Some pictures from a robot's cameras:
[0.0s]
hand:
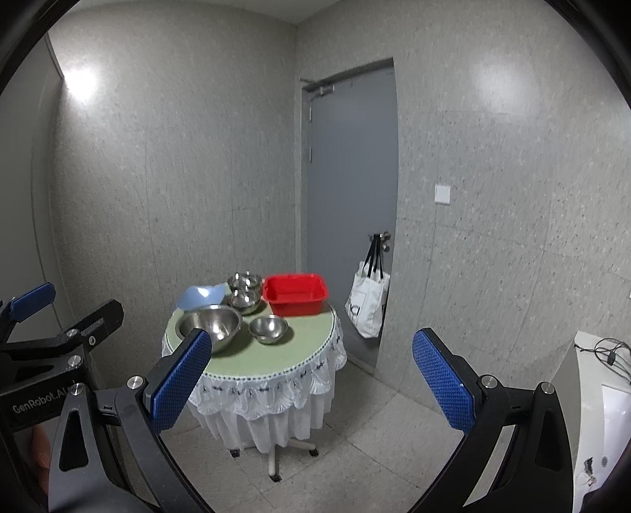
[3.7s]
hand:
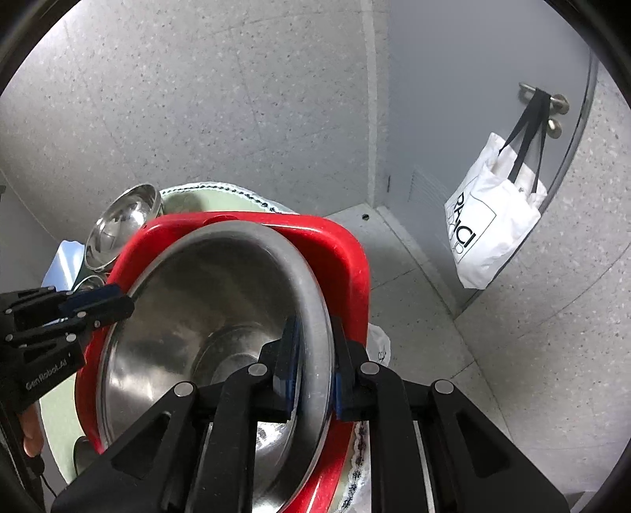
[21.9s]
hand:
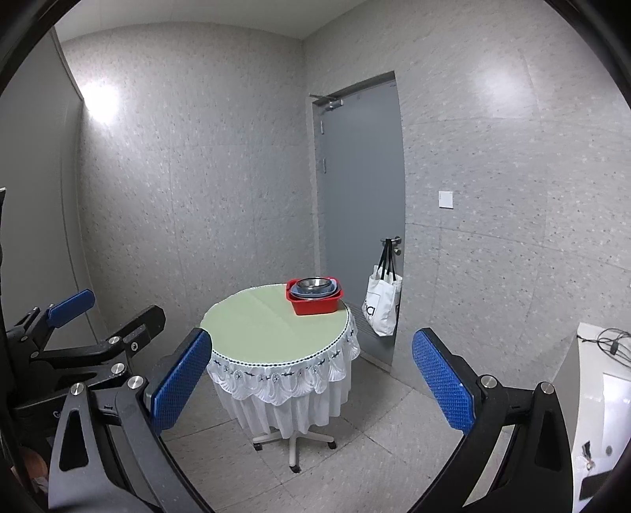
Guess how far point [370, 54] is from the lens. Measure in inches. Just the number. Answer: 45.9
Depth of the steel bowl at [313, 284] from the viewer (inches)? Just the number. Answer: 39.5
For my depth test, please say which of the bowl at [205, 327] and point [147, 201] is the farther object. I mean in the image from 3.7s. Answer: point [147, 201]
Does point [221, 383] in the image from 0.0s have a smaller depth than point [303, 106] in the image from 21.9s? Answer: yep
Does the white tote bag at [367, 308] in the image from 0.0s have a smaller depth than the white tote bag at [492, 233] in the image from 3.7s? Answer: nope
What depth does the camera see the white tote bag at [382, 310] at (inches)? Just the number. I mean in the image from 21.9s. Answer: 58.1
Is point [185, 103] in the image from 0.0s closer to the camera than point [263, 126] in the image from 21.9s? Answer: yep
